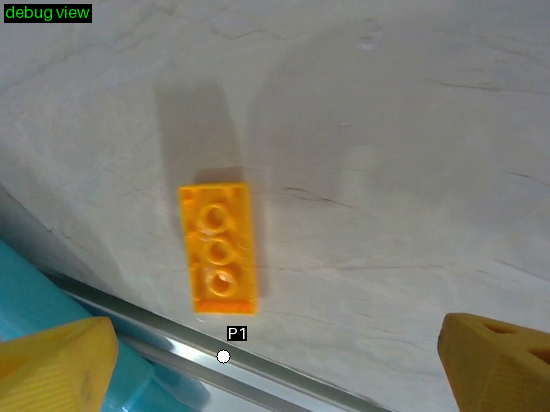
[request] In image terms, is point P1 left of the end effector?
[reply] yes
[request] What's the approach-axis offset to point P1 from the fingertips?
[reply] Still 60 mm.
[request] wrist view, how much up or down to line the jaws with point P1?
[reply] Approximately 81 mm down.
